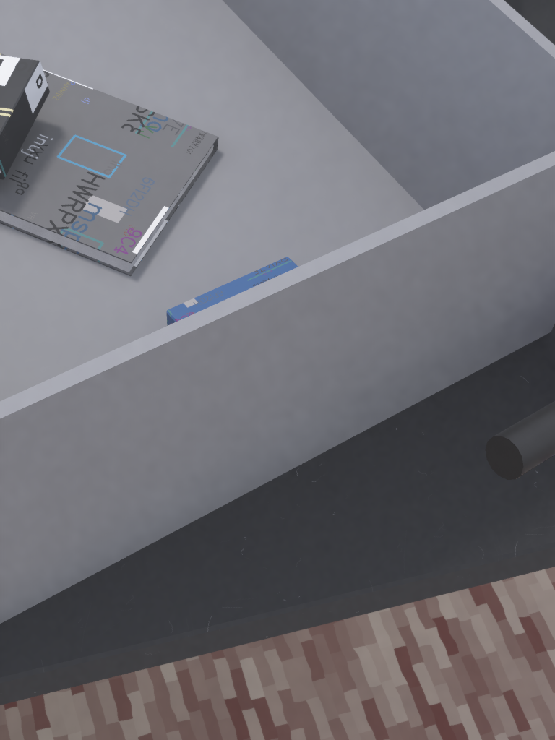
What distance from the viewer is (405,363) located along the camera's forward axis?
0.70 meters

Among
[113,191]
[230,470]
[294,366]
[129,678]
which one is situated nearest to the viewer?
[294,366]

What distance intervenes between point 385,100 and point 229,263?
0.15 m

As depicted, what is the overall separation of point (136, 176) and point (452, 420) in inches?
9.85

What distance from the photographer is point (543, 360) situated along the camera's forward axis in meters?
0.79

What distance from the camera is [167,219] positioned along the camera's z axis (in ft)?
2.67

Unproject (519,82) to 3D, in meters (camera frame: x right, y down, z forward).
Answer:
(0.134, -0.158, 0.719)

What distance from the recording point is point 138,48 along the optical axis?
0.91 m

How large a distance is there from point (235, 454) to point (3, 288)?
0.647ft

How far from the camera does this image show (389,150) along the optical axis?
0.85m

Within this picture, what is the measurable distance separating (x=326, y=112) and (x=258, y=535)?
1.098 feet

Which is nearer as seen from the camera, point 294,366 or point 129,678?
point 294,366

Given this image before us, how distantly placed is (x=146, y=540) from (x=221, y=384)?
118mm

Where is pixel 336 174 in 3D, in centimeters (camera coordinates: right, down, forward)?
(3.9, -12.8, 85.6)

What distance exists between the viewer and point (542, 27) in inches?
38.62

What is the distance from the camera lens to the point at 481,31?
72.8 cm

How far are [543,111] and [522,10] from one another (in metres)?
0.31

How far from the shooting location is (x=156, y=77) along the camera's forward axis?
0.89 metres

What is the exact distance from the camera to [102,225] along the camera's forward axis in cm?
78.9

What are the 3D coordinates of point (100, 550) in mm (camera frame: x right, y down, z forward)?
(-88, 90, 650)

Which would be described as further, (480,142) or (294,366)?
(480,142)

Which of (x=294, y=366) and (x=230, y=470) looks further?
(x=230, y=470)

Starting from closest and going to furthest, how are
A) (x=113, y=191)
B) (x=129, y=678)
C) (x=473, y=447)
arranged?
(x=473, y=447) < (x=113, y=191) < (x=129, y=678)
